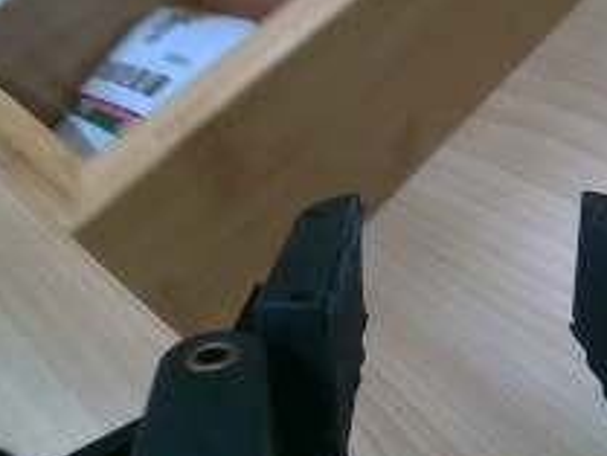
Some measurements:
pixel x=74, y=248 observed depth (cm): 22
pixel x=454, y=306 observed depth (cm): 17
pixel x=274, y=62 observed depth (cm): 14
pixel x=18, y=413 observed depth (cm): 20
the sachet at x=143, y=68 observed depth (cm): 17
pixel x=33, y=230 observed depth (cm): 23
